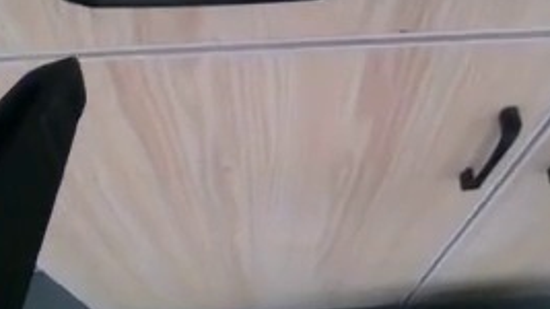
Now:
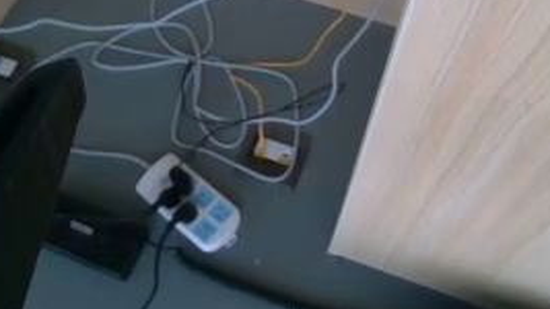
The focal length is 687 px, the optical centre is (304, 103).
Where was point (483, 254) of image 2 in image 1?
[218, 283]
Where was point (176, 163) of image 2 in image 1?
out of view
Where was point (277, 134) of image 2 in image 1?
hidden
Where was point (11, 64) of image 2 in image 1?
out of view
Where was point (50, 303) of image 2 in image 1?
out of view
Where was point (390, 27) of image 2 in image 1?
hidden
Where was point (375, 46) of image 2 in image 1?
hidden
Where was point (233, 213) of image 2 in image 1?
out of view
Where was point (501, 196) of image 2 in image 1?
[169, 243]
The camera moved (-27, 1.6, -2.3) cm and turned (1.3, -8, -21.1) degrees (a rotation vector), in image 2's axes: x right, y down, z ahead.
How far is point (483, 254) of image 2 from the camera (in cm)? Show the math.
Match in image 1: (218, 283)
Lens distortion: small
With the camera's turn undone = (218, 283) rotated by (-1.3, 8, 21.1) degrees = (251, 271)
Parallax in x = 251 - 483 = -232 px
Pixels from centre = 251 - 304 = -53 px
Depth = (focal length × move right - pixels from centre × move ahead) / parallax = (687 × (-27) - (-53) × (-2.3)) / (-232) = (-18549 - 121.9) / (-232) = -18670.9 / (-232) = 80.5 cm
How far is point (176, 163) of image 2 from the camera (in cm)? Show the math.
Match in image 1: out of view, so can't triangulate
Depth by eye ≈ 103.2 cm
